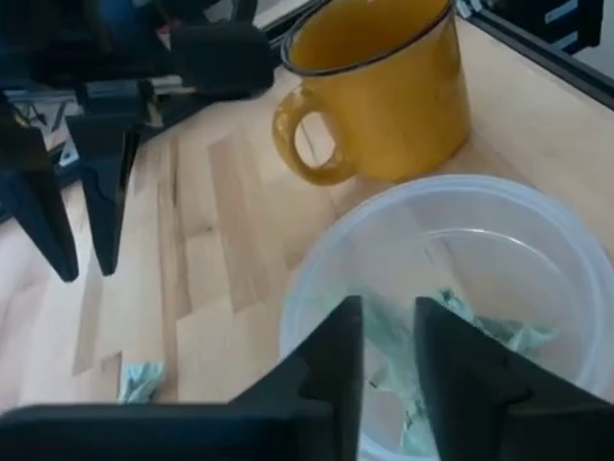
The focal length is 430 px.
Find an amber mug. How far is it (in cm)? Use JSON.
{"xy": [397, 119], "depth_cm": 25.6}
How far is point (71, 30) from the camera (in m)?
0.16
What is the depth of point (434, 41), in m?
0.23
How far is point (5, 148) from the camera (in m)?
0.17
